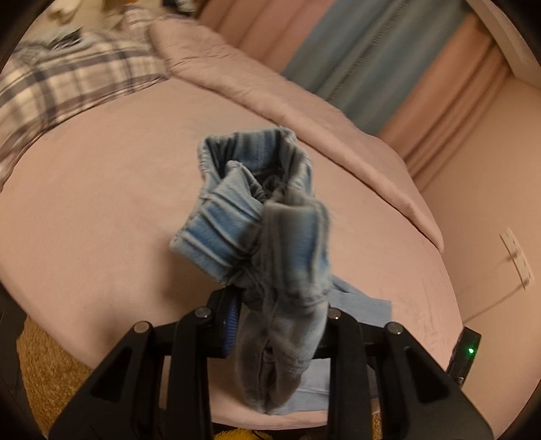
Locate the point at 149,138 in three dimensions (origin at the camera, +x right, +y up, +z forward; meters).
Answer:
(-0.227, 0.155, 0.315)

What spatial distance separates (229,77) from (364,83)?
1.023 metres

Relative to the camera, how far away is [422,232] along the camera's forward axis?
0.811 m

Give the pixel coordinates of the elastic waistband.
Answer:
(257, 216)

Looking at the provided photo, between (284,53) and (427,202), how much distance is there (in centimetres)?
170.2

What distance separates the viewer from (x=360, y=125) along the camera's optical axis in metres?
1.310

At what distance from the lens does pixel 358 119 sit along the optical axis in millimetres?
1285

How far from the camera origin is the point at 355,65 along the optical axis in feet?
3.340

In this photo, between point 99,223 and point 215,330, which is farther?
point 99,223

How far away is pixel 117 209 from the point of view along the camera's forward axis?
0.684 feet

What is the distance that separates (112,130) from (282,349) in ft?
1.411

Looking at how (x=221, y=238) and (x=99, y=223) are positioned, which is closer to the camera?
(x=221, y=238)

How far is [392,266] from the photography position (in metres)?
0.468

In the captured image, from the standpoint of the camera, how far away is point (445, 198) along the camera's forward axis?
51.17 inches

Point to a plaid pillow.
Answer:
[68, 81]

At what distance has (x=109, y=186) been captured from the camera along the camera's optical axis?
0.217 m

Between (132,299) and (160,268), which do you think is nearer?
(132,299)

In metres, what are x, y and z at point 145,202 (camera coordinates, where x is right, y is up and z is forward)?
(-0.167, 0.026, 0.238)

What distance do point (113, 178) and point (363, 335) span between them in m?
0.325
